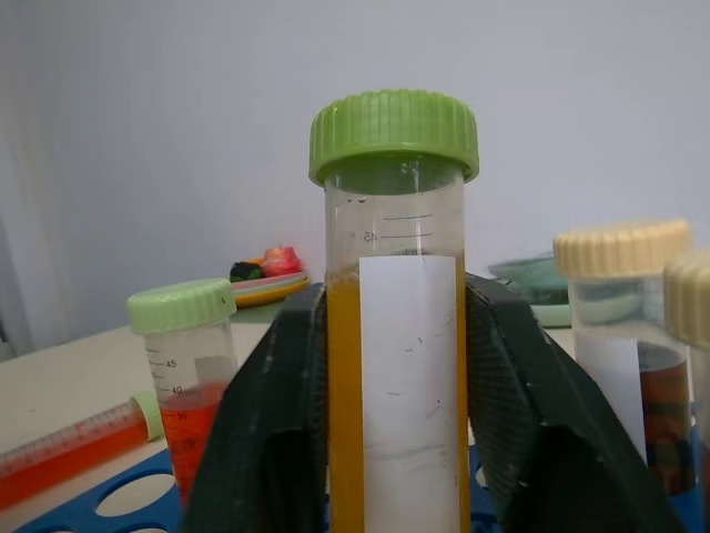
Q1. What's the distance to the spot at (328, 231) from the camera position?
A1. 85mm.

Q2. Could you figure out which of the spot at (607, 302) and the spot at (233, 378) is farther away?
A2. The spot at (607, 302).

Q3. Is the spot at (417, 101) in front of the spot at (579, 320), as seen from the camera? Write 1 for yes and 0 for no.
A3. 1

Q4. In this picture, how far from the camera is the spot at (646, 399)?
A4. 125mm.

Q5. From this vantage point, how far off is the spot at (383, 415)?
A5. 77mm.

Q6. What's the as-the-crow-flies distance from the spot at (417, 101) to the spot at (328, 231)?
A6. 29mm.

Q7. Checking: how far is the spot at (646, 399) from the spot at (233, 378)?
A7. 120mm.

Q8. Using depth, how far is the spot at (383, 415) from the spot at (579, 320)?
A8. 91mm.

